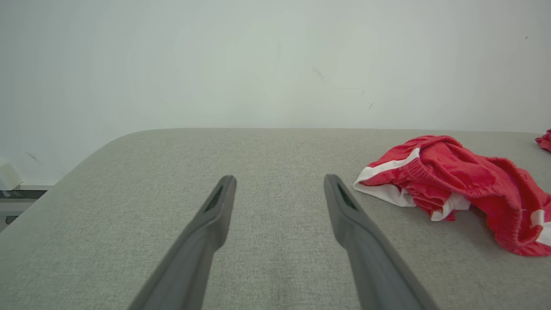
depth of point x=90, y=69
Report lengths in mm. Roughly 561 mm.
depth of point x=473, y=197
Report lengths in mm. Roughly 208 mm.
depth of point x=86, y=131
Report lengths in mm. Roughly 642 mm.
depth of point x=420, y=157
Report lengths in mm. Roughly 229 mm.
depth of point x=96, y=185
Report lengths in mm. Roughly 294 mm.
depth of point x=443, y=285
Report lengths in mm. Roughly 176 mm.
